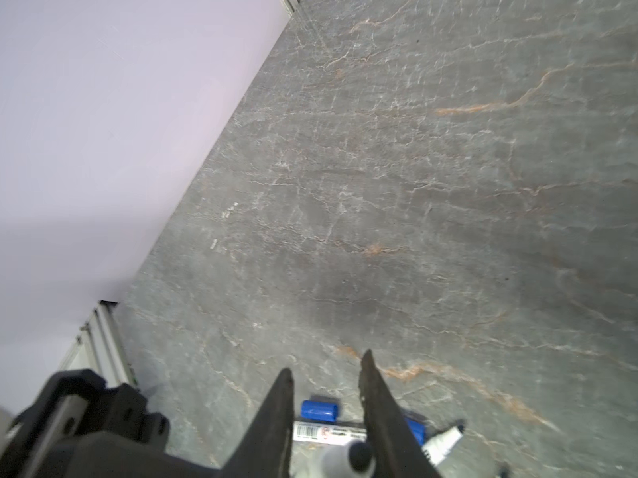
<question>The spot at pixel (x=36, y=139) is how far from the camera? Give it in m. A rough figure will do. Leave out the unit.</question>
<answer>0.41</answer>
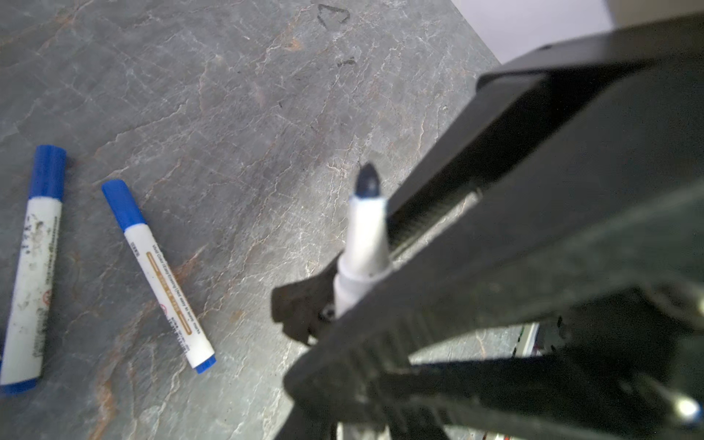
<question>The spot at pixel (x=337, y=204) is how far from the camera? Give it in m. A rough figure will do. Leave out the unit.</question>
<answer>0.24</answer>
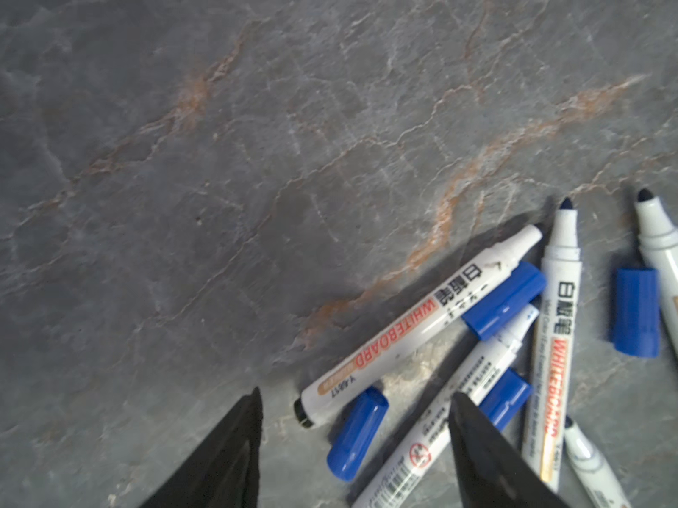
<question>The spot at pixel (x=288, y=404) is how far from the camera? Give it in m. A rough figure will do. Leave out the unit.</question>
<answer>0.13</answer>
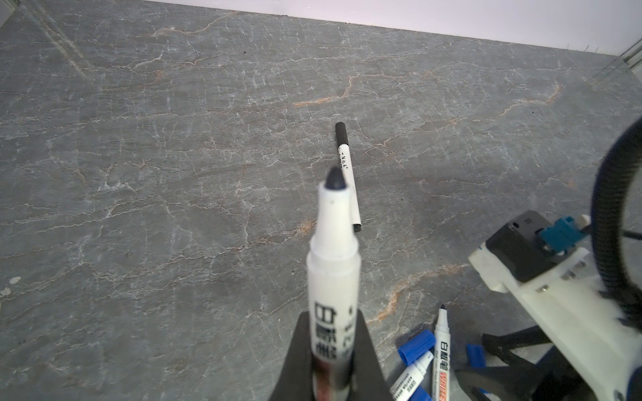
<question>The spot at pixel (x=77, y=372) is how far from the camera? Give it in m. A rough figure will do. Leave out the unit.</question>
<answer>0.18</answer>
